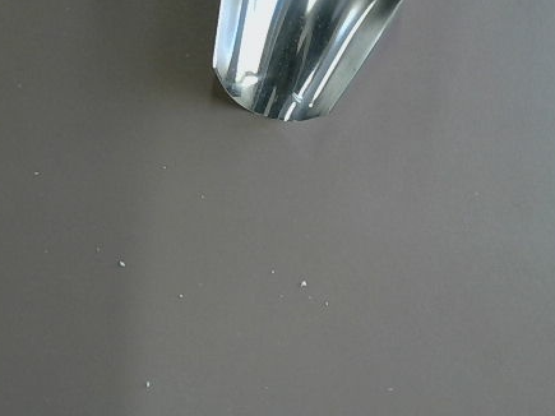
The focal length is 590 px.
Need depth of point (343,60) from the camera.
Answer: 33.2 cm
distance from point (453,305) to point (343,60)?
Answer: 15.7 cm
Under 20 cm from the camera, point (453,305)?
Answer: no
